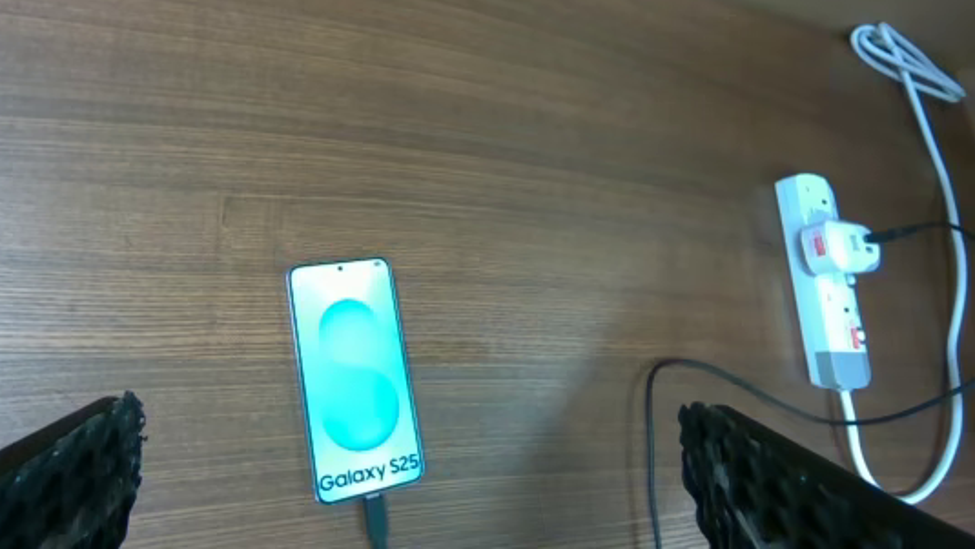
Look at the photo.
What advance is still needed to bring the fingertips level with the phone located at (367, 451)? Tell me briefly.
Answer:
Approx. 19.4 centimetres.
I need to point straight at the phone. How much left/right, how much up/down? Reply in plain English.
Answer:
3.4 centimetres to the left and 21.5 centimetres down to line up with the phone.
